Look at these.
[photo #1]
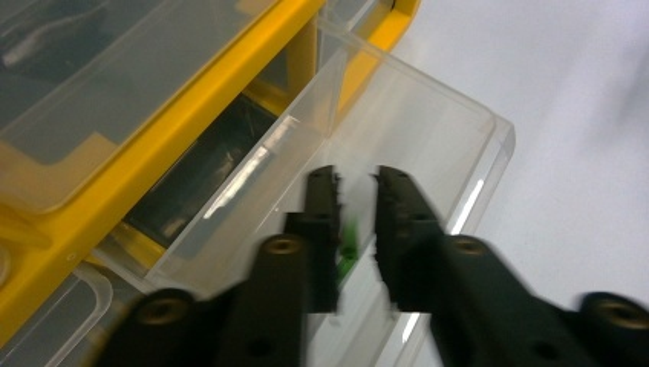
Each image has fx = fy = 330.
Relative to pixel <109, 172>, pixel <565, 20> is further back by 20.5 cm.
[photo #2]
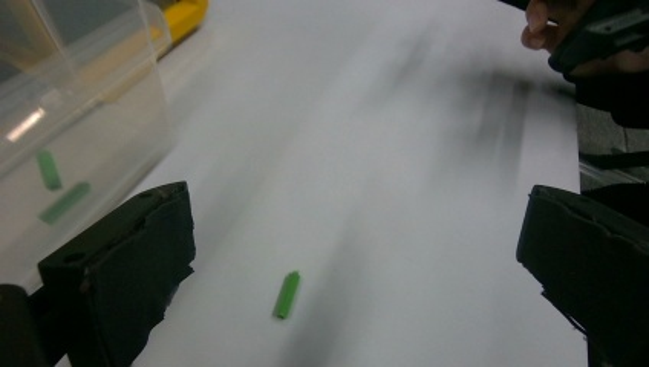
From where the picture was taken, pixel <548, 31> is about 29.0 cm away.
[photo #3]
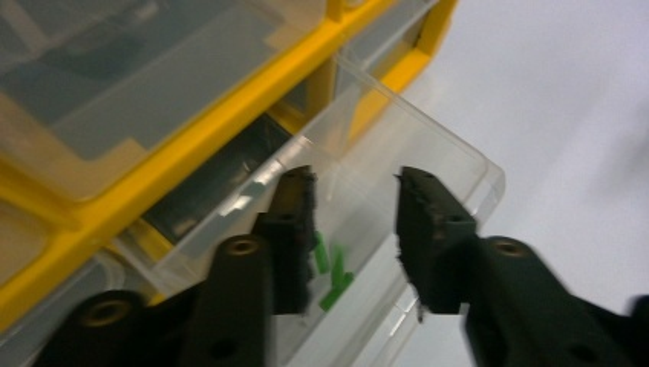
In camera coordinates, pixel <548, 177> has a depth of 25.4 cm.
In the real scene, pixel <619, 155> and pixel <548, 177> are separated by 7.0 cm, point to point.
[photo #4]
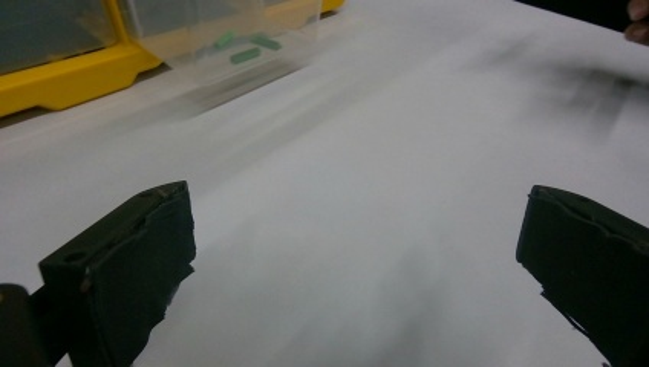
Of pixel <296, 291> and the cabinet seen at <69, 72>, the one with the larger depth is the cabinet seen at <69, 72>.
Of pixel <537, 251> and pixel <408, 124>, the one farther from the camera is pixel <408, 124>.
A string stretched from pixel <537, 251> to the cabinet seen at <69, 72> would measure 26.5 cm.
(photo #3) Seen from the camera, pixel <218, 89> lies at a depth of 11.1 cm.
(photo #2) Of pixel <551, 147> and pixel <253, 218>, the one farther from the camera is pixel <551, 147>.
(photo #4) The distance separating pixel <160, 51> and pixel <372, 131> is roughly 15.2 cm.
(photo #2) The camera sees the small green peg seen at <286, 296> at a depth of 17.8 cm.
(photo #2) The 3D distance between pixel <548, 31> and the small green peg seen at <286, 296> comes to 31.3 cm.
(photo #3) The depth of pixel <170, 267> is 11.2 cm.
